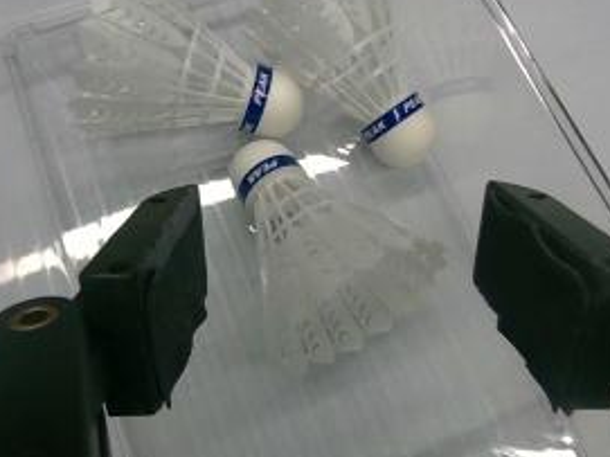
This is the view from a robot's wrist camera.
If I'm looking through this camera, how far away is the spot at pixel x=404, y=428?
175 mm.
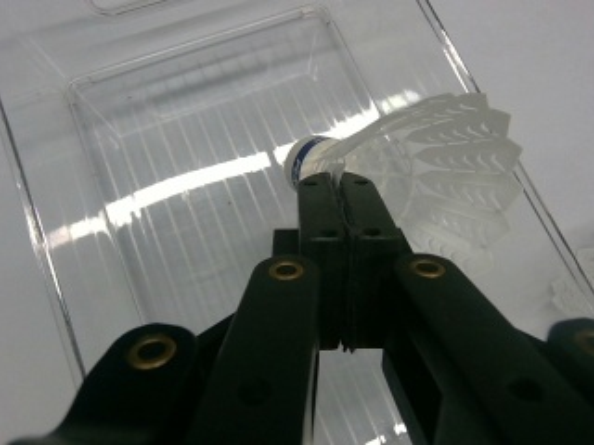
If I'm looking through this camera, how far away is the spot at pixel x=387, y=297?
82 mm.
